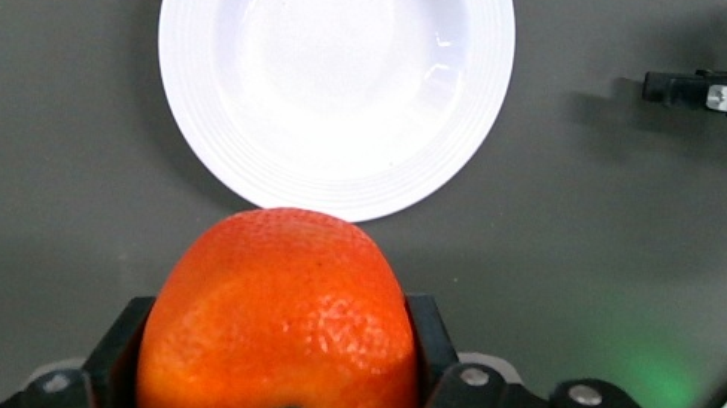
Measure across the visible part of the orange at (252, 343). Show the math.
True size ≈ 6.0 cm
Edge pixels: (140, 343), (414, 343)
Apparent size = 414 - 140 = 274 px
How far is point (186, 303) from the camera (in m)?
0.122
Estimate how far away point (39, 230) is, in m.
0.351
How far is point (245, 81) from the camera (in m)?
0.351
